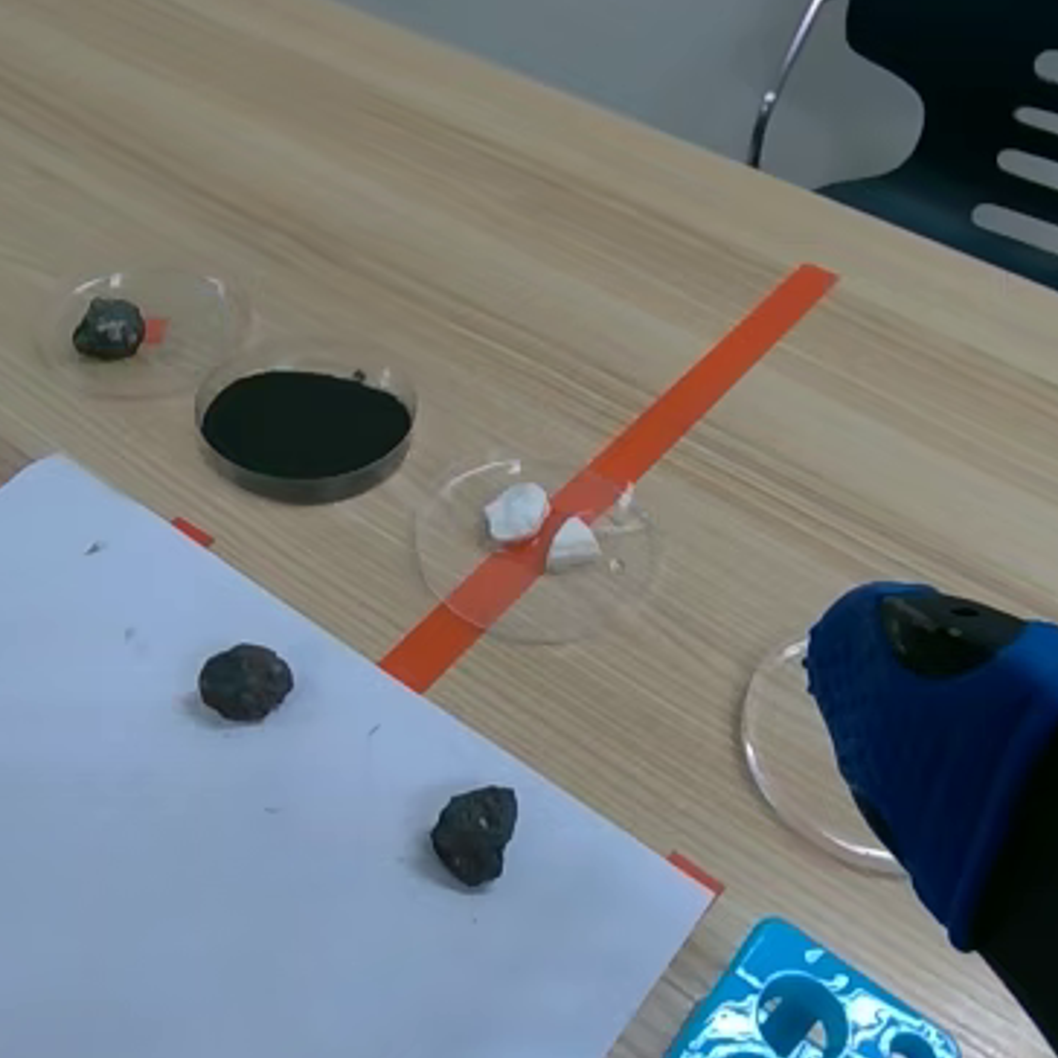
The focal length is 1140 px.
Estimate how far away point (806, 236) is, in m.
0.57
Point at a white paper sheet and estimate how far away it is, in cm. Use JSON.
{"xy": [138, 1012], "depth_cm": 31.0}
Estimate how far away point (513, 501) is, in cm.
42.6
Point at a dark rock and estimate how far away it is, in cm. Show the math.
Location: (472, 829)
Opposite edges: (473, 792), (473, 885)
Size in the image = 885 - 792 = 93 px
Actual size ≈ 2.7 cm
Depth = focal length * actual size / size in the image = 1140 * 2.7 / 93 = 33.1 cm
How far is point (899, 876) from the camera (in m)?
0.35
